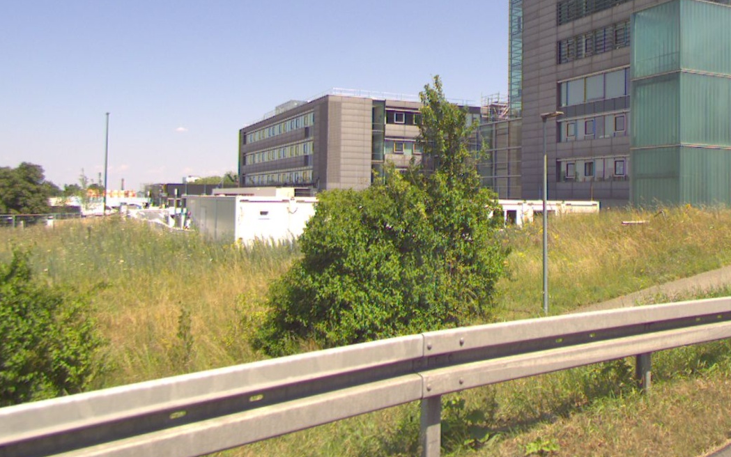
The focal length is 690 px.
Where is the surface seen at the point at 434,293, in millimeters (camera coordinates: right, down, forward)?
(1622, 1442, 16128)

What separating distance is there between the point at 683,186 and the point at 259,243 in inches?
777

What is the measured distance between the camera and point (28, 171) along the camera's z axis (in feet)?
256

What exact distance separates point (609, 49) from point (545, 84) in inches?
348

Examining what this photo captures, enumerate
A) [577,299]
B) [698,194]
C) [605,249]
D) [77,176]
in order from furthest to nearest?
[77,176] → [698,194] → [605,249] → [577,299]

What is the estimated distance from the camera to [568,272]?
70.7 ft

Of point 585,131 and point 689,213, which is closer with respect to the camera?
point 689,213

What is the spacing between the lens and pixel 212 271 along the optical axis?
965 inches

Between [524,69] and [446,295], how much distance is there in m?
54.7

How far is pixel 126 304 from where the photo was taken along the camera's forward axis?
17797 mm

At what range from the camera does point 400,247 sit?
16861 mm

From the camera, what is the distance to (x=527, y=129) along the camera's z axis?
6628 cm

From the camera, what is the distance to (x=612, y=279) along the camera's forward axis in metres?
21.6

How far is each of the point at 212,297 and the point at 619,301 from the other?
11124mm

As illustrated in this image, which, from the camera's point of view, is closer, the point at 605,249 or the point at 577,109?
the point at 605,249

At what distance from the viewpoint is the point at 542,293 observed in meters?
19.6

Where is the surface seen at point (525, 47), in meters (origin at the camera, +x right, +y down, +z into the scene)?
(15.81, -17.15, 66.48)

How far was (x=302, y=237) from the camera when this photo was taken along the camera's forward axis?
590 inches

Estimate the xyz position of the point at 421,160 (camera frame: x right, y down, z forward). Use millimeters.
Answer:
(1394, -1604, 16873)

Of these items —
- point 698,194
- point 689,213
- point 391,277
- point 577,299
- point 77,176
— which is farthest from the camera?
point 77,176

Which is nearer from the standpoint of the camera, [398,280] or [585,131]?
[398,280]

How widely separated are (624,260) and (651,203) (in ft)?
29.4

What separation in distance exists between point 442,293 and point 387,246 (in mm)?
1785
